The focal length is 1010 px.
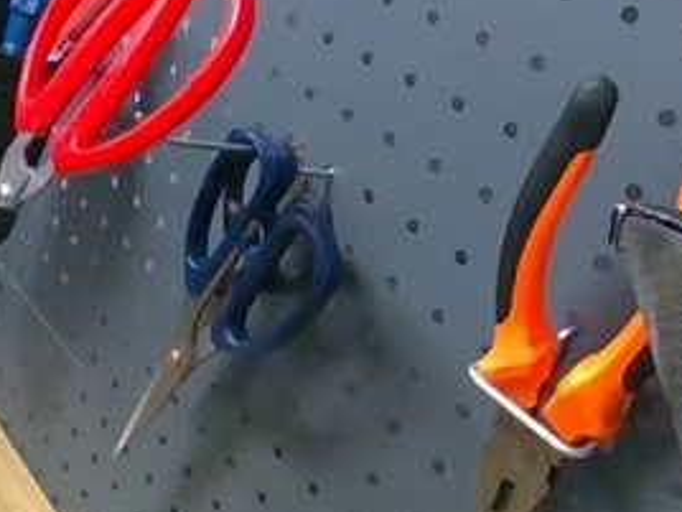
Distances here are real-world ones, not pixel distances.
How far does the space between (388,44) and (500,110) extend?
57 mm

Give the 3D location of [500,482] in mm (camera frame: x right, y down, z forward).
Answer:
(47, 68, 323)

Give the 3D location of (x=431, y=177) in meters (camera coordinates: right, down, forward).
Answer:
(0.031, -0.028, 0.361)

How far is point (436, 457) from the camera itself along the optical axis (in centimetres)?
36.7

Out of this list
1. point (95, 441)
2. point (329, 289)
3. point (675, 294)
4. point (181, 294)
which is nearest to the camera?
point (675, 294)

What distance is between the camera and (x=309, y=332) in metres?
0.411

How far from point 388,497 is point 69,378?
0.248 metres

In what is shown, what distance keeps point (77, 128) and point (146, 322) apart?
0.748 feet

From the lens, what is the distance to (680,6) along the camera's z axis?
0.973 feet

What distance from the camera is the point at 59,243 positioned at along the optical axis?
0.567 m

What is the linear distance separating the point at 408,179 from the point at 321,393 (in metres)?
0.096

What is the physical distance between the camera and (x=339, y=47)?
39.1cm

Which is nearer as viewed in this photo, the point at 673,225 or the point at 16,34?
the point at 673,225

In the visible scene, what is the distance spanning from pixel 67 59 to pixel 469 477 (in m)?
0.193

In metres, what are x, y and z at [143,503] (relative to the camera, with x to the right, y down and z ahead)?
(-0.100, 0.125, 0.511)

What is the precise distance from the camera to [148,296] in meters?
0.499

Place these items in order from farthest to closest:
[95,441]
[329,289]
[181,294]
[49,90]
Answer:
1. [95,441]
2. [181,294]
3. [329,289]
4. [49,90]

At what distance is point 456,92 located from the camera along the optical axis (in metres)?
0.352

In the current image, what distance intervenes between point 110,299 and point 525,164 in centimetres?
26.9

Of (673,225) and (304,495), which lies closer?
(673,225)

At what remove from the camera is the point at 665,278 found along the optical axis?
0.342ft

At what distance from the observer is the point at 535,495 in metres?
0.317

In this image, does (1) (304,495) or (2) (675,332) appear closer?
(2) (675,332)
